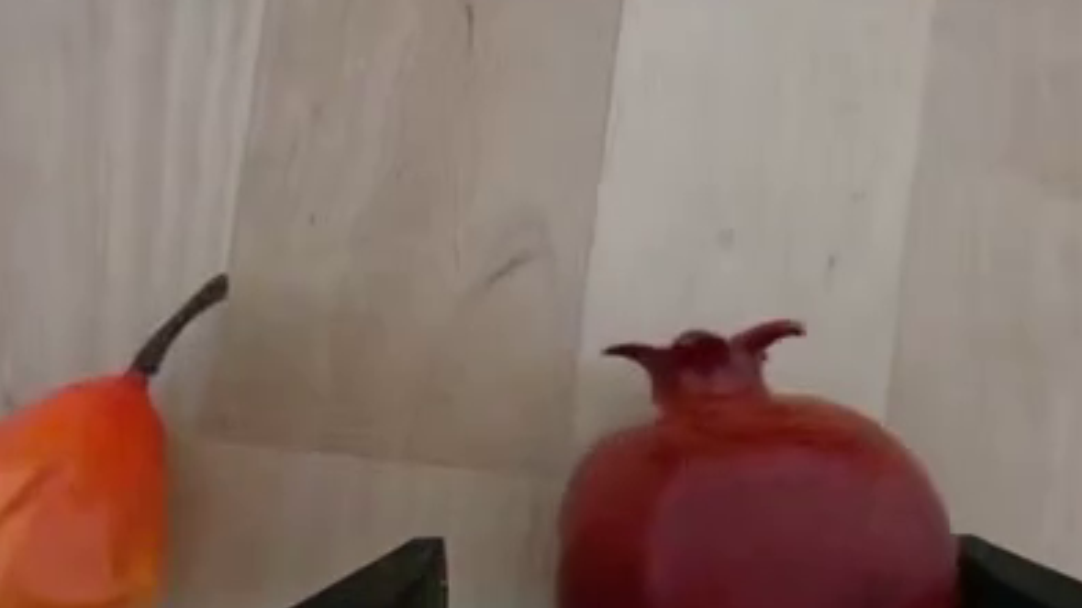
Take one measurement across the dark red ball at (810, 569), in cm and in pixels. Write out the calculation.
Actual span ≈ 4.4 cm
Edges: (557, 569), (956, 569)
Apparent span = 956 − 557 = 399 px
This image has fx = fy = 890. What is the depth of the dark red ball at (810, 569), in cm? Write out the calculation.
Depth = focal length × actual span ÷ apparent span = 890 × 4.4 ÷ 399 = 9.8 cm
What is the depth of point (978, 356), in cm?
13.9
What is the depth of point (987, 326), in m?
0.140
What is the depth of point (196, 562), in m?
0.118
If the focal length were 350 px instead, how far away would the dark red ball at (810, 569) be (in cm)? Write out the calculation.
Depth = focal length × actual span ÷ apparent span = 350 × 4.4 ÷ 399 = 3.9 cm
